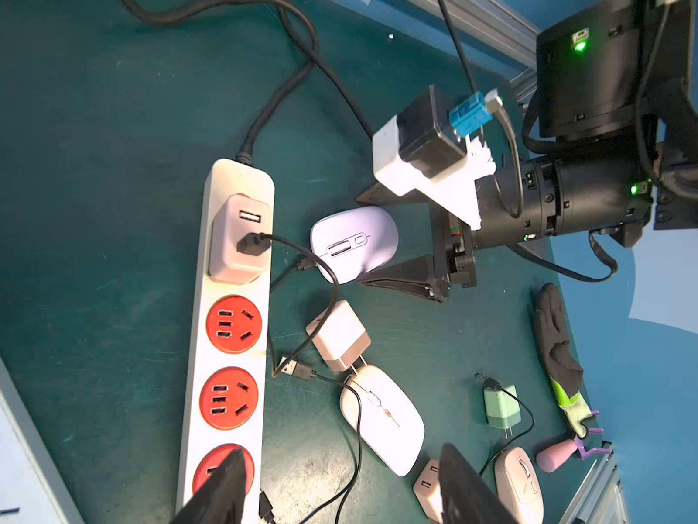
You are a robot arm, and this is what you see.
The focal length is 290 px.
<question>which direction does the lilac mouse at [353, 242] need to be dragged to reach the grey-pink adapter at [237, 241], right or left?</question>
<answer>left</answer>
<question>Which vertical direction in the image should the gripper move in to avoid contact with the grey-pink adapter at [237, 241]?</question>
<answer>down</answer>
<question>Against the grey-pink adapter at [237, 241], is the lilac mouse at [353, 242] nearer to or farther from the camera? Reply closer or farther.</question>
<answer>farther</answer>
